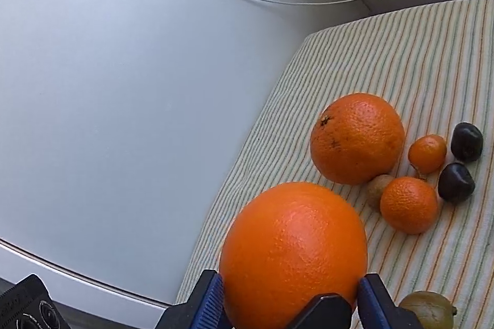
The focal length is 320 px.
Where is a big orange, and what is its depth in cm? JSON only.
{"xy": [357, 139], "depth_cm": 20.7}
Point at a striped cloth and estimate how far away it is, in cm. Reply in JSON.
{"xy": [490, 47], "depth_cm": 19.9}
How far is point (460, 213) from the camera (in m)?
0.179
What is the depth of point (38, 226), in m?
0.281
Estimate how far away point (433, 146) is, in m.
0.195
